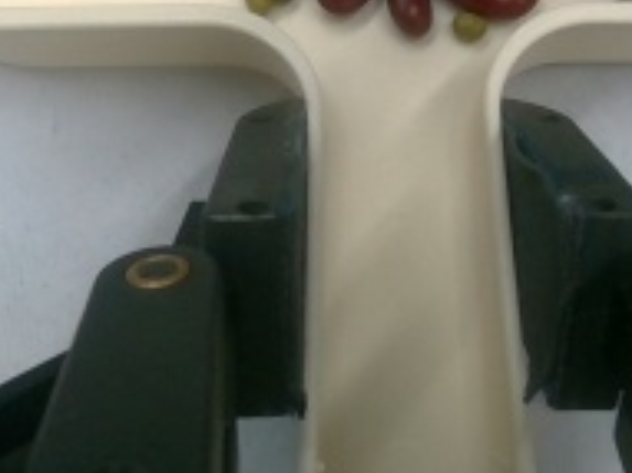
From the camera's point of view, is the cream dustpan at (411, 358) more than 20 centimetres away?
No.
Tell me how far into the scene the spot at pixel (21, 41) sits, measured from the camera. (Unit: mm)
I'd estimate 96 millimetres.
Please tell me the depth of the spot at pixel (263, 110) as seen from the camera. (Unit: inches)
Estimated at 3.8 inches.
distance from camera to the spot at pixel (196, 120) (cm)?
Roughly 11.4 centimetres.
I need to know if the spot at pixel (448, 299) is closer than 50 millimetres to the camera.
No.
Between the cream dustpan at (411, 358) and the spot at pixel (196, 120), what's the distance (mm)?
The distance is about 51 millimetres.
